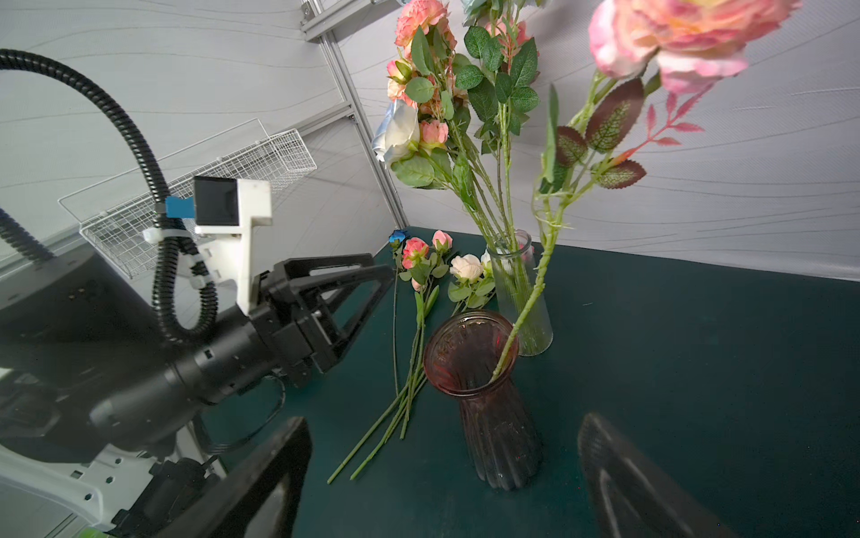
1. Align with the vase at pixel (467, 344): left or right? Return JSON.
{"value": "right"}
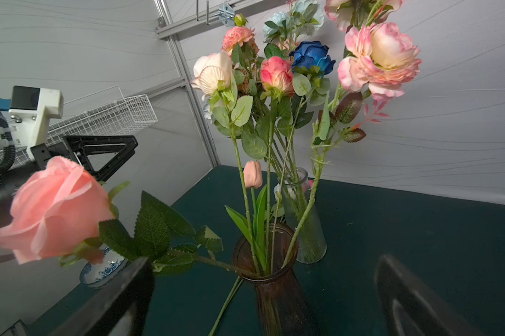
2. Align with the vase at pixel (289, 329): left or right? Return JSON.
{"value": "right"}
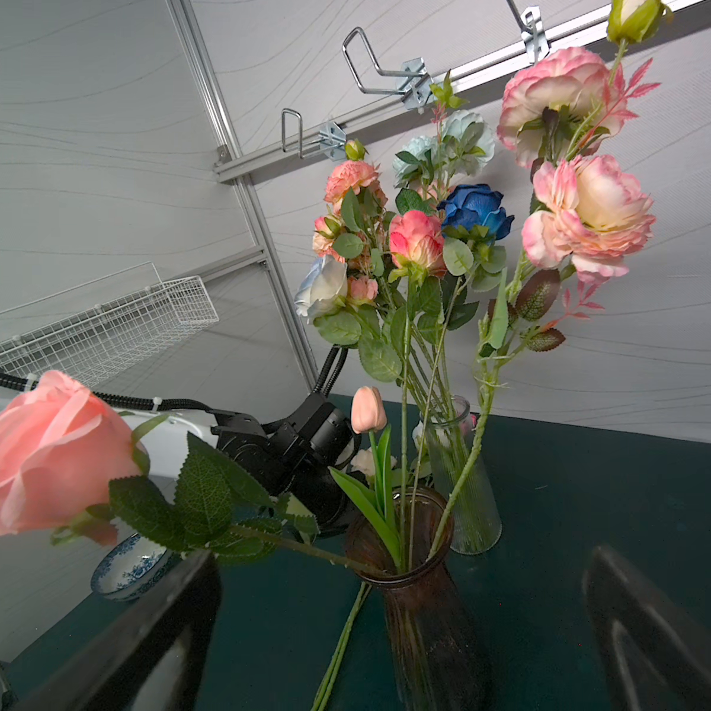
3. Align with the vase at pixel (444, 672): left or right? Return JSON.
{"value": "right"}
